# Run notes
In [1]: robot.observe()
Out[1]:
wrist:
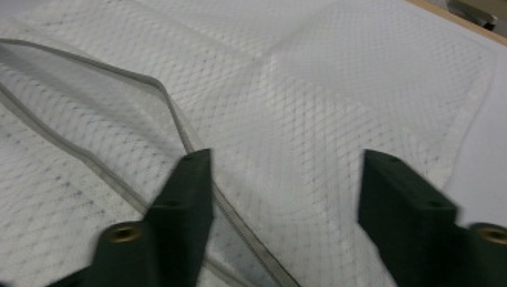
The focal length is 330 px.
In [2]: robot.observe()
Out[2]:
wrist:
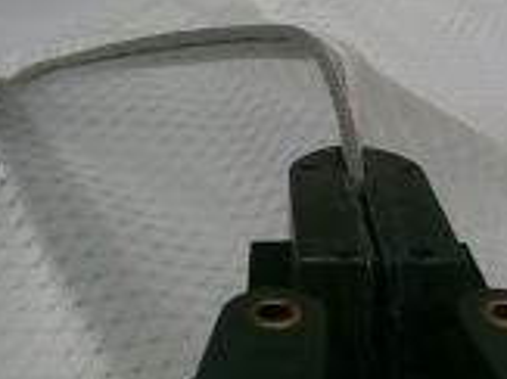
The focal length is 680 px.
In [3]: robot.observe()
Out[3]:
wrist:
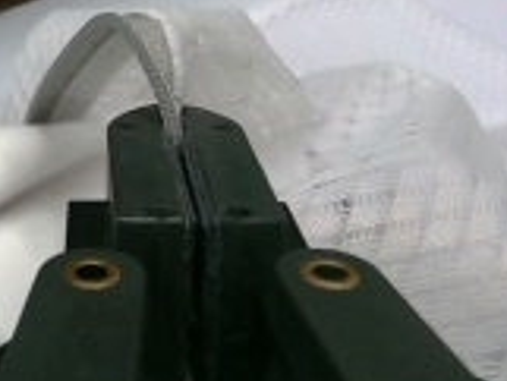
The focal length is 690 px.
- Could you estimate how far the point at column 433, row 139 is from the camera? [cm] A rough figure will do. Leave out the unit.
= 26
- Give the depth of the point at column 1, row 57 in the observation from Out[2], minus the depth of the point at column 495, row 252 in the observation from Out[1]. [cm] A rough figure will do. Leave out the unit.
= 16
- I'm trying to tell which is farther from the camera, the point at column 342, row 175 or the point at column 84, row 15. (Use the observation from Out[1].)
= point at column 84, row 15
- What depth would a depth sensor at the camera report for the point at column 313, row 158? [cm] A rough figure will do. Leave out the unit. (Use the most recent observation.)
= 26
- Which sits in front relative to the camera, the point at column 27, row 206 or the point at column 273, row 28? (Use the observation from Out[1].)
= point at column 27, row 206
